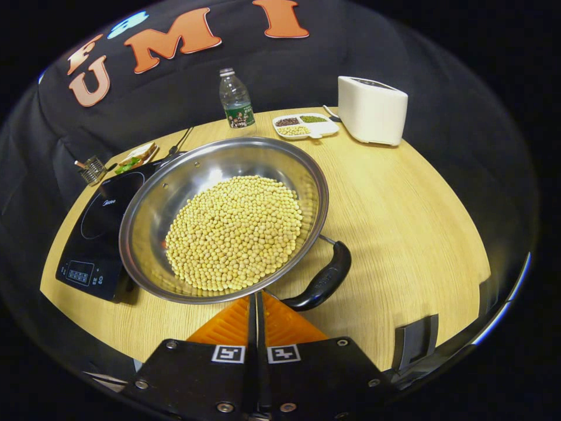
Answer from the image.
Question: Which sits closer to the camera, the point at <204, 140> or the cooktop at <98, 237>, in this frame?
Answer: cooktop at <98, 237>

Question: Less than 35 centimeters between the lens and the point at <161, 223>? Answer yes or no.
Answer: yes

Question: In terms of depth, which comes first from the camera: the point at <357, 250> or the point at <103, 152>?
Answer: point at <357, 250>

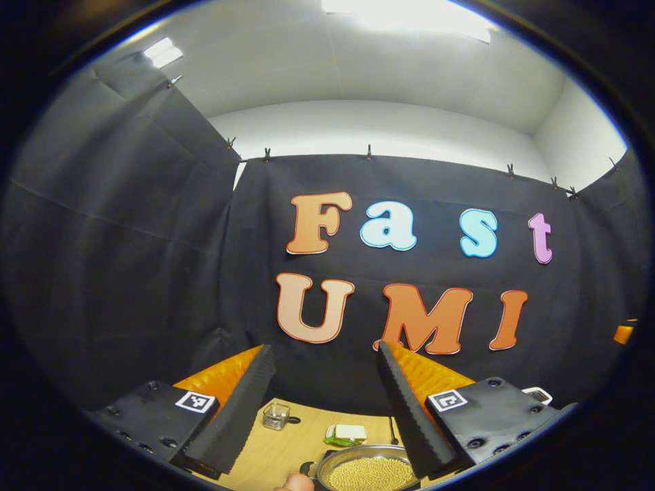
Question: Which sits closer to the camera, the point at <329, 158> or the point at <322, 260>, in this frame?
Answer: point at <322, 260>

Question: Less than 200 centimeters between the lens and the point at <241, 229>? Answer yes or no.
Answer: yes

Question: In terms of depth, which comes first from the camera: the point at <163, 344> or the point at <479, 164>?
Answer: point at <163, 344>

